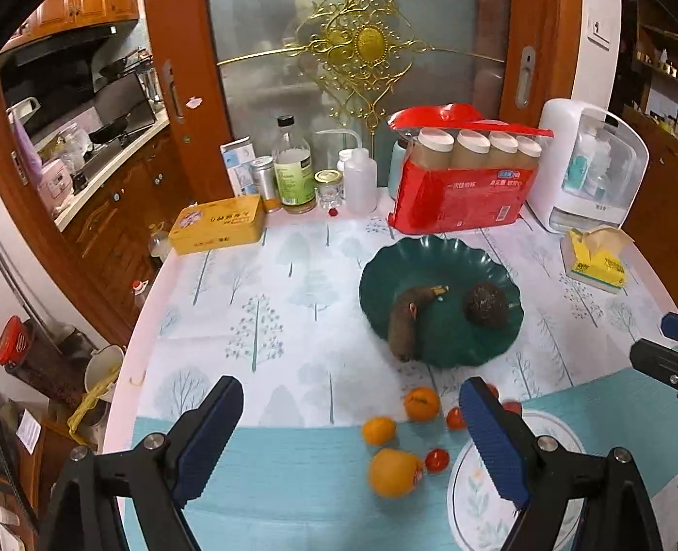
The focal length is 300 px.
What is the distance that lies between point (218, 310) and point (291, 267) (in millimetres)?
137

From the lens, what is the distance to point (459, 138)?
1.309ft

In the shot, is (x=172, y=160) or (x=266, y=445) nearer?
(x=266, y=445)

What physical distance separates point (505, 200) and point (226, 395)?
549 mm

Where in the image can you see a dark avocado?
(485, 302)

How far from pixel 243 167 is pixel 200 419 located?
0.588 metres

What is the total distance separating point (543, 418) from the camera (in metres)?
0.276

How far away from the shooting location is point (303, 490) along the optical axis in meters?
0.252

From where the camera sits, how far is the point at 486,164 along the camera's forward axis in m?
0.415

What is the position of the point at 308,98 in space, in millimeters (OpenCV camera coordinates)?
(-64, -364, 534)

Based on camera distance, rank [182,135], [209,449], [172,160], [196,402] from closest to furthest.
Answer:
[209,449] → [196,402] → [182,135] → [172,160]

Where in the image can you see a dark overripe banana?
(410, 317)

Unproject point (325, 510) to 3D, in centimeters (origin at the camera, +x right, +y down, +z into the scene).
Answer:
(-1.6, 23.8, 23.5)

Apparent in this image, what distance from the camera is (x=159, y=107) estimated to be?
5.267ft

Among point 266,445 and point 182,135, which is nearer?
point 266,445

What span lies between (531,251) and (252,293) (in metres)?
0.507

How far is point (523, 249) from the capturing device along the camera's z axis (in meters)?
0.490

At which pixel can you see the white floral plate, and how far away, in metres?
(475, 520), 0.209 metres

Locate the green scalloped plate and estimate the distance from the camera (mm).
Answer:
(445,258), 463 mm

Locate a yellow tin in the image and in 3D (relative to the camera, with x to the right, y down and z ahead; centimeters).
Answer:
(217, 224), at (-22.1, -9.6, 50.9)

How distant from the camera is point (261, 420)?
12.19 inches

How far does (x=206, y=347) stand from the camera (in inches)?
15.10
